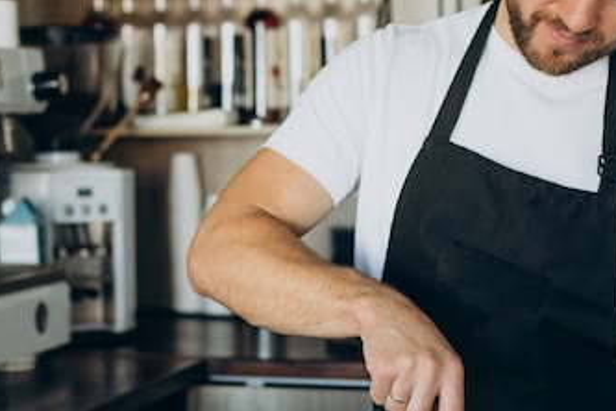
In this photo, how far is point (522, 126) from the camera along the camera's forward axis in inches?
79.3

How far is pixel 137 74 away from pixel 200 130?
267mm

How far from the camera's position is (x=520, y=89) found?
2.03 m

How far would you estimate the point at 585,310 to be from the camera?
6.41 ft

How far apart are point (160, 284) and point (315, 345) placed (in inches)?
30.1

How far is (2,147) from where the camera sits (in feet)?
9.25

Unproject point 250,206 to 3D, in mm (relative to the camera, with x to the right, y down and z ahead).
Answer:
(-75, 1, 1884)

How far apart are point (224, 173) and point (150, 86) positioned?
0.34 m

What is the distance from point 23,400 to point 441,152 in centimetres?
97

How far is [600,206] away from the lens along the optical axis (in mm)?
1955

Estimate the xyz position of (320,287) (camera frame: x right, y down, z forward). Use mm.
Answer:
(15, 96, 1679)

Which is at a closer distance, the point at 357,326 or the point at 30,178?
the point at 357,326

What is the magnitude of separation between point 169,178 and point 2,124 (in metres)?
0.94

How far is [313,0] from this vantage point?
3.69 metres

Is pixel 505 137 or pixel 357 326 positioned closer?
pixel 357 326

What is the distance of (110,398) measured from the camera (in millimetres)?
2542

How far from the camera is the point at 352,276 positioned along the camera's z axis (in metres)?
1.67

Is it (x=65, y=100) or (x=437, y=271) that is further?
(x=65, y=100)

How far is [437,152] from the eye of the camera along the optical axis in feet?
6.54

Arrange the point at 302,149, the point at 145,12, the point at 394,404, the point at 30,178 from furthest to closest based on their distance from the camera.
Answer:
the point at 145,12 → the point at 30,178 → the point at 302,149 → the point at 394,404

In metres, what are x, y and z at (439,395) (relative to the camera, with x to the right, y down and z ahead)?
(0.14, 0.20, 1.49)

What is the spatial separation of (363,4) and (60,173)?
3.12 ft

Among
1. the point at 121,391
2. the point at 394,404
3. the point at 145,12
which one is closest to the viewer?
the point at 394,404
